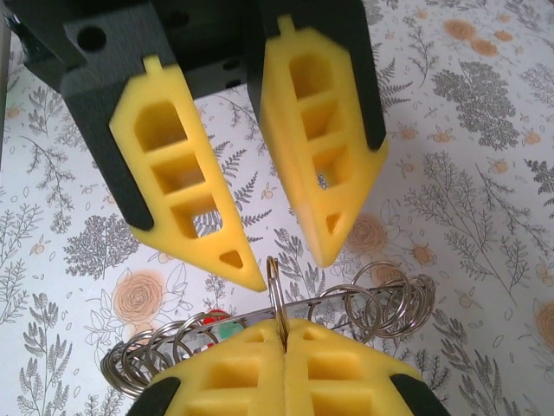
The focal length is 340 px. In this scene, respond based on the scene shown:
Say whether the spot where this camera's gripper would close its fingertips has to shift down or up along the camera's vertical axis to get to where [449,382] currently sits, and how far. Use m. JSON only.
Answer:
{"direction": "down", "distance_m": 0.093}

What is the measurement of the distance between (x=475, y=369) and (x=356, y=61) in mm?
260

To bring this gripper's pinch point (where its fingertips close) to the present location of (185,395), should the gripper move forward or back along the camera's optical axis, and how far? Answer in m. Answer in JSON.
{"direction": "back", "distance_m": 0.035}

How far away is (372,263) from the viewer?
0.283 meters

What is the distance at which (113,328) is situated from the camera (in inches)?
10.17

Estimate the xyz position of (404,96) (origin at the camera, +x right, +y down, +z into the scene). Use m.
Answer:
(0.140, -0.124, 0.377)

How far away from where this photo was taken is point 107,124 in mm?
77

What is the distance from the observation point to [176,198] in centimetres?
8.4

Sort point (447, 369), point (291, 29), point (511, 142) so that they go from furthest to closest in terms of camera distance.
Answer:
point (511, 142) → point (447, 369) → point (291, 29)

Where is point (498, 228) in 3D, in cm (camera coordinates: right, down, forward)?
(19.8, 1.9, 30.3)

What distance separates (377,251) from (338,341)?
0.227m

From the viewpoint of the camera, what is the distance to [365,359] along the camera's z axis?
0.068m

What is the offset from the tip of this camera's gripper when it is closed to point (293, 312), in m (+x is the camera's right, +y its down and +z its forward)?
(0.010, 0.045, 0.167)

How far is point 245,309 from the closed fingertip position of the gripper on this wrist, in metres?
0.181

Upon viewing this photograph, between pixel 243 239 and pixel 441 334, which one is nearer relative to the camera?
pixel 243 239

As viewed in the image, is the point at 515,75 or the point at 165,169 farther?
the point at 515,75

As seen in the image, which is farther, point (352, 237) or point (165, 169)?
point (352, 237)

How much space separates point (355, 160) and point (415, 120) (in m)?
0.307

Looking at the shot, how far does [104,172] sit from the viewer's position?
0.261 ft

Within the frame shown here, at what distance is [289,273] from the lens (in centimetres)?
28.1

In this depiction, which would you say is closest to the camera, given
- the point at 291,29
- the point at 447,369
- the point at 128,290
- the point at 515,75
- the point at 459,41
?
the point at 291,29

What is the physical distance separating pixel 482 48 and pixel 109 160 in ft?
1.589

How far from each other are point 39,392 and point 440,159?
0.391m

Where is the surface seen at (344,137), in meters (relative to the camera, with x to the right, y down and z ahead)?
(0.017, -0.019, 0.090)

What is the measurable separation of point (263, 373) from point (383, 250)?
0.246 meters

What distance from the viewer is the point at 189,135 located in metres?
0.081

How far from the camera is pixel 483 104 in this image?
374 millimetres
